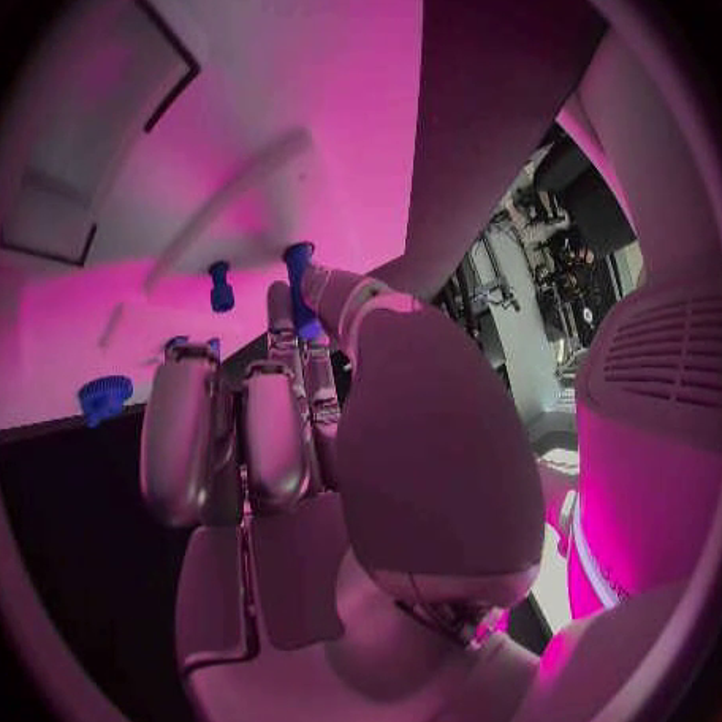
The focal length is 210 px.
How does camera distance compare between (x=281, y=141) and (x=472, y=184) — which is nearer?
(x=281, y=141)

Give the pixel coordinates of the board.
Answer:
(300, 81)

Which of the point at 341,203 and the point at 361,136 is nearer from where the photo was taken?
the point at 361,136

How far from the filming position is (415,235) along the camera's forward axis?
0.195 meters

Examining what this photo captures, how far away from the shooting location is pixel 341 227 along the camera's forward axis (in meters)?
0.131

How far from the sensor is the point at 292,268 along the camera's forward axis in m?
0.125

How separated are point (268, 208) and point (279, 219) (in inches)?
0.40

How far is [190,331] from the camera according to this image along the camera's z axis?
136 millimetres

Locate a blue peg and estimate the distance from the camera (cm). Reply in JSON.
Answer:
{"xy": [222, 285], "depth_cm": 9.5}

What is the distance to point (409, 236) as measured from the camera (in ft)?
0.636

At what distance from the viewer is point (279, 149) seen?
0.212 ft

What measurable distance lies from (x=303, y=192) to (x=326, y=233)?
41 millimetres

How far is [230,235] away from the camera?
8.5cm

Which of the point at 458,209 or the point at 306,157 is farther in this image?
the point at 458,209

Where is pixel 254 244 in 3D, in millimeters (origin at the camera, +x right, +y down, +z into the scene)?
(-57, -51, 100)

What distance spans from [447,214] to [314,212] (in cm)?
14.1

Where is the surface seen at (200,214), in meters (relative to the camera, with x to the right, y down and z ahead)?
(-0.069, -0.052, 0.068)

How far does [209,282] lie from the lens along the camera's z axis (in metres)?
0.104
